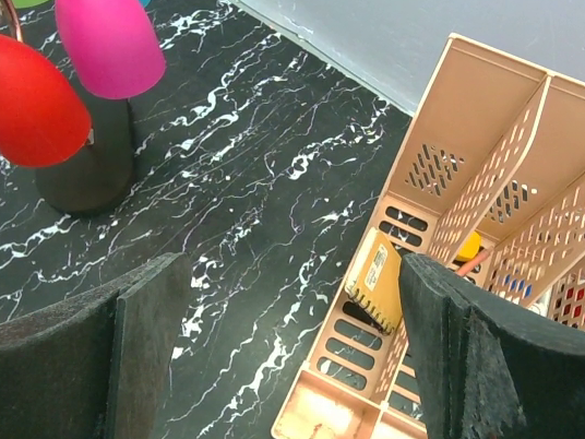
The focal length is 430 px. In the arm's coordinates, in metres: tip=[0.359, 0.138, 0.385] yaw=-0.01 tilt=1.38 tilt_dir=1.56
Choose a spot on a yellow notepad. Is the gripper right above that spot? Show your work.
Yellow notepad: pixel (372, 280)
Where the gripper would land: (285, 386)
Error right in the picture ≈ 0.091 m
Error up in the picture ≈ 0.097 m
Picture right, in the arm's axes = (cos(yaw), sin(yaw)) = (cos(-0.01), sin(-0.01)) = (1.000, -0.010)
Picture up, in the arm's axes = (-sin(yaw), cos(yaw)) = (0.010, 1.000)
Move = error right × picture right + error up × picture up = 0.091 × (1.000, -0.010) + 0.097 × (0.010, 1.000) = (0.092, 0.096) m
New position = tip + move = (0.359, 0.138) + (0.092, 0.096) = (0.451, 0.234) m
Length of the move = √(0.092² + 0.096²) = 0.133 m
Lined up (within 0.02 m)? 0.133 ≥ 0.02, so no
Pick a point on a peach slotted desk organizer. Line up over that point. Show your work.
Peach slotted desk organizer: pixel (521, 154)
Where the gripper would land: (285, 386)
Error right in the picture ≈ 0.165 m
Error up in the picture ≈ 0.124 m
Picture right, in the arm's axes = (cos(yaw), sin(yaw)) = (cos(-0.01), sin(-0.01)) = (1.000, -0.010)
Picture up, in the arm's axes = (-sin(yaw), cos(yaw)) = (0.010, 1.000)
Move = error right × picture right + error up × picture up = 0.165 × (1.000, -0.010) + 0.124 × (0.010, 1.000) = (0.166, 0.122) m
New position = tip + move = (0.359, 0.138) + (0.166, 0.122) = (0.525, 0.260) m
Length of the move = √(0.166² + 0.122²) = 0.206 m
Lined up to begin with (within 0.02 m)? 0.206 ≥ 0.02, so no
